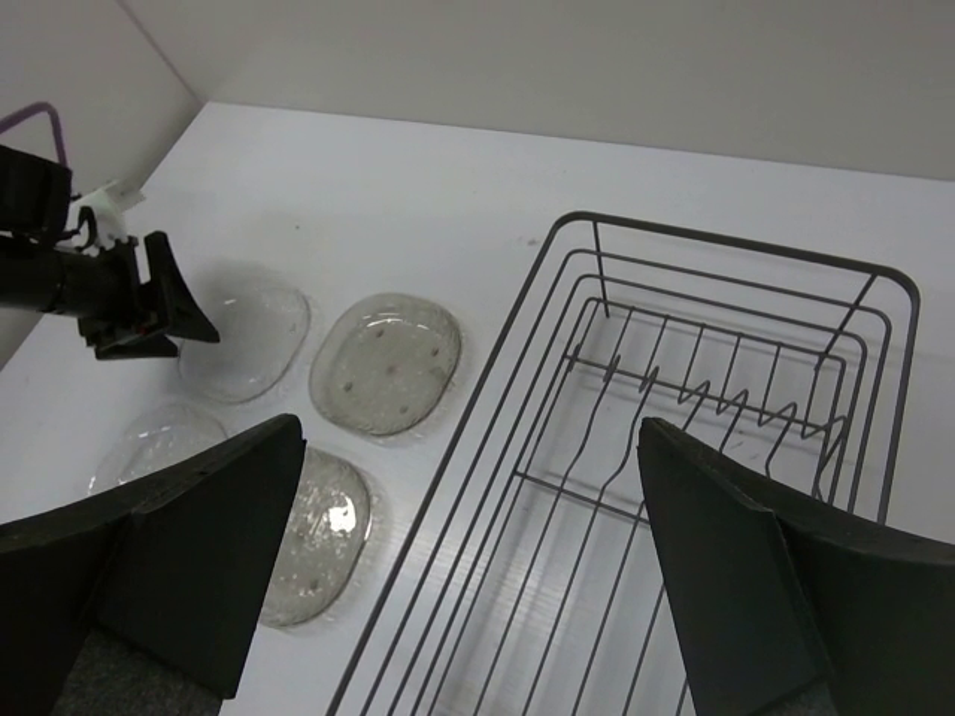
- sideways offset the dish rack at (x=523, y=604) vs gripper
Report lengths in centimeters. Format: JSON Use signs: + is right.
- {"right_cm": 3.0}
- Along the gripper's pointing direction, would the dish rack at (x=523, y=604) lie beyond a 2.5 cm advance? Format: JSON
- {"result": true}
